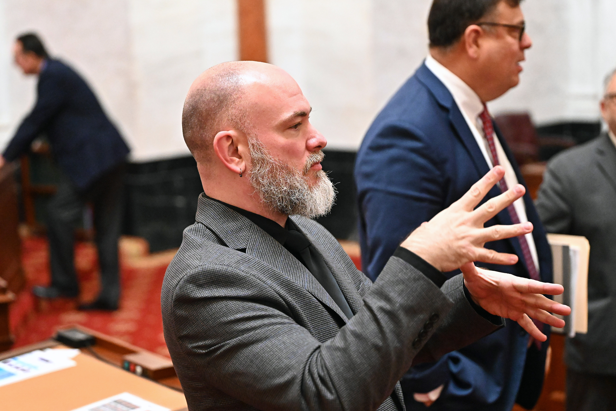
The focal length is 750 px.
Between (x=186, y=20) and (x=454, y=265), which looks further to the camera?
(x=186, y=20)

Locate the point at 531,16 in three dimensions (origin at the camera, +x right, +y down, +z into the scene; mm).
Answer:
(2366, -1994, 7996)

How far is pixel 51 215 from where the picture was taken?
537cm

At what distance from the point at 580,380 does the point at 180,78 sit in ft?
17.3

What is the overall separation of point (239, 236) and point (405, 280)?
14.0 inches

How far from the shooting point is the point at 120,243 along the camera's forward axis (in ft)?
21.9

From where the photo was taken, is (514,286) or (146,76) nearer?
(514,286)

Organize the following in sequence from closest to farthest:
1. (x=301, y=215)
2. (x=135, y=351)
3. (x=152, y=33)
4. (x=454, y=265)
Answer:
(x=454, y=265), (x=301, y=215), (x=135, y=351), (x=152, y=33)

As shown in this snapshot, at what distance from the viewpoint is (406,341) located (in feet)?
4.02

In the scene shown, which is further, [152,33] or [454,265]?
[152,33]

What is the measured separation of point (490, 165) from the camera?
2214 mm

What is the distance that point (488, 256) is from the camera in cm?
125

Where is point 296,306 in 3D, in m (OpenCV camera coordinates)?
(-0.02, 0.18, 1.36)

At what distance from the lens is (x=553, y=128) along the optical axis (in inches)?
337

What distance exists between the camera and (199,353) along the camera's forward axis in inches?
50.9

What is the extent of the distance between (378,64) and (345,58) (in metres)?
0.36

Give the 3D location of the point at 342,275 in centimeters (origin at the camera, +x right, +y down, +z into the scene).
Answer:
(7, 15, 162)

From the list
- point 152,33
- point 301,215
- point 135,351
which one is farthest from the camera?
point 152,33

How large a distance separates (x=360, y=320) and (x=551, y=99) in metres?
7.85

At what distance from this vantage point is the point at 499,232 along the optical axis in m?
1.24

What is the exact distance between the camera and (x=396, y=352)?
3.97ft

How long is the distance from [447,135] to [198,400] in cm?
109

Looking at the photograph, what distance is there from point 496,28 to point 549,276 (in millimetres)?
761
